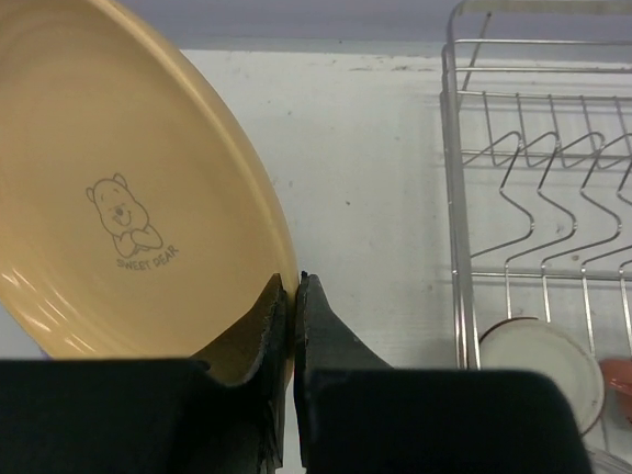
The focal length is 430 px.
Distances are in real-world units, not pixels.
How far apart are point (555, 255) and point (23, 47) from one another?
0.376 m

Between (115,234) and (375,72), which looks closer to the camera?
(115,234)

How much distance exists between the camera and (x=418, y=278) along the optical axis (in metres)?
0.359

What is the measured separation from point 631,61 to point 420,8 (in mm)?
217

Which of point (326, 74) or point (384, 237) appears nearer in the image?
point (384, 237)

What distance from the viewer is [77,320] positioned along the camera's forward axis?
8.35 inches

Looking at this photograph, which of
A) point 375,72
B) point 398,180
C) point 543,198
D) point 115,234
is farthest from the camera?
point 375,72

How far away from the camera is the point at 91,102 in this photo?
0.152m

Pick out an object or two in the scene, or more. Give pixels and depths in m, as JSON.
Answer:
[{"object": "yellow-orange plate", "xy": [102, 177], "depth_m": 0.169}]

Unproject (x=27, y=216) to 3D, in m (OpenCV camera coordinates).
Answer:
(-0.132, -0.009, 0.195)

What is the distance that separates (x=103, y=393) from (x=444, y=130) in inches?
15.76

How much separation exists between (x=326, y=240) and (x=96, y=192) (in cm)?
22.1

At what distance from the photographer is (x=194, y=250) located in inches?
6.54

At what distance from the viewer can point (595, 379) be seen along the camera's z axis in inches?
8.61

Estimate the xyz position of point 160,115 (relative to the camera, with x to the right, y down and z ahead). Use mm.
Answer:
(-52, -41, 142)

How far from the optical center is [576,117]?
0.399 metres

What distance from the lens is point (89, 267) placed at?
199mm

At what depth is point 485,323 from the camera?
345mm
